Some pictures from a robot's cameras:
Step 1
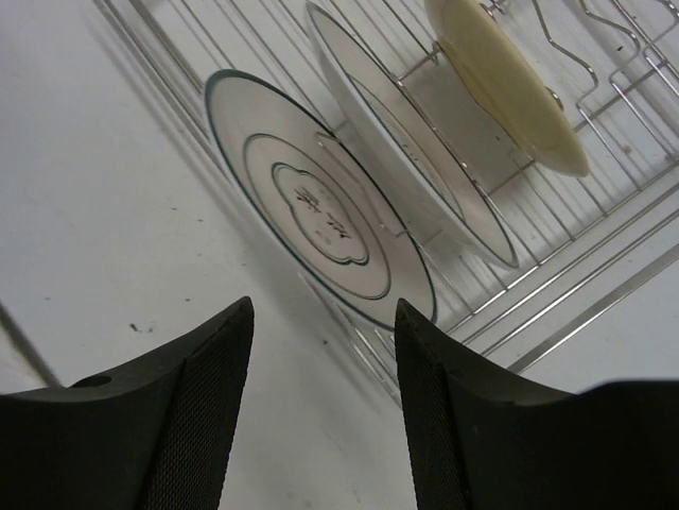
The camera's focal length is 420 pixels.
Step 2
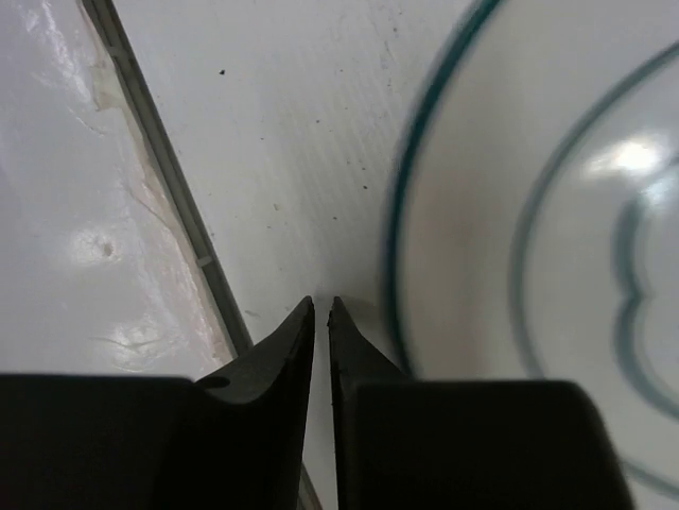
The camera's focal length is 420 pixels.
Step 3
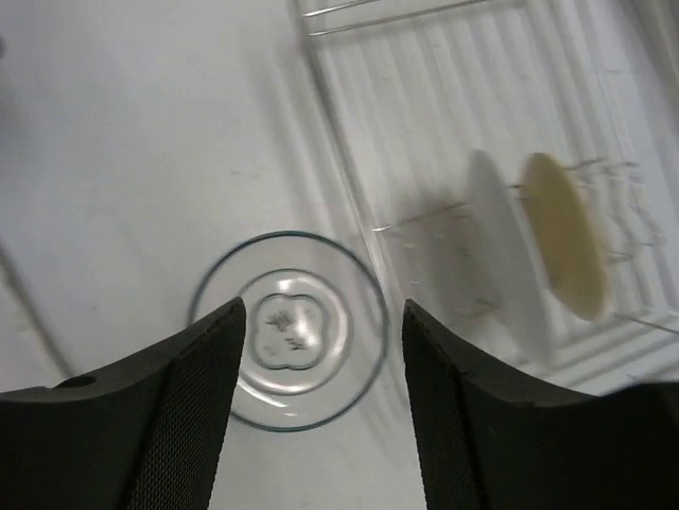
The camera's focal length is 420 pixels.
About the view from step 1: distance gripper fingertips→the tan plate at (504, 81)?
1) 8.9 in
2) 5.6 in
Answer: 2)
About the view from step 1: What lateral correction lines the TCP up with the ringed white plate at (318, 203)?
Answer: Left: 0.3 in
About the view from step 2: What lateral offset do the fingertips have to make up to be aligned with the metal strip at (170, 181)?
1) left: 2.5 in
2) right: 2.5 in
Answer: 1)
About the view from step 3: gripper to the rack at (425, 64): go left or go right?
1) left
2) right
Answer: 2)
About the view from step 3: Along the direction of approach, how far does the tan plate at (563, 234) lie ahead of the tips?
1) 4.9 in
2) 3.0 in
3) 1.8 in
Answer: 1)
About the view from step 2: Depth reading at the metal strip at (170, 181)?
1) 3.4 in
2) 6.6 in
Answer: 2)
